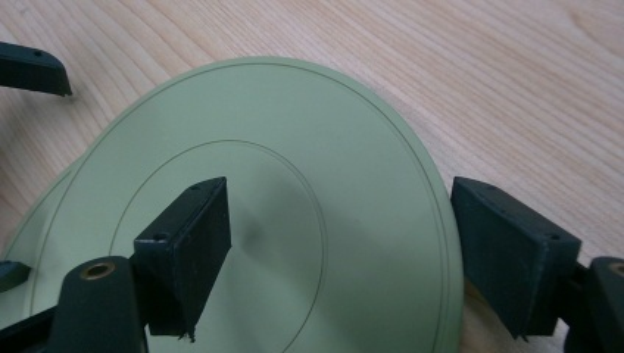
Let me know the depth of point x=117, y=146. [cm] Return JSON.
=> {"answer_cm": 12.4}
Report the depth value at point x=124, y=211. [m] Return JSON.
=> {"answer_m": 0.108}
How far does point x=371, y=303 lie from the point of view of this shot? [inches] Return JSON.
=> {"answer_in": 3.2}
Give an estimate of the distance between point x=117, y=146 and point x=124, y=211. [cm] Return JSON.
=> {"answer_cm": 3.0}
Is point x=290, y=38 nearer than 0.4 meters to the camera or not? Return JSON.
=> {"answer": true}
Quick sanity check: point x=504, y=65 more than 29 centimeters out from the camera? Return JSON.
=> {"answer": false}
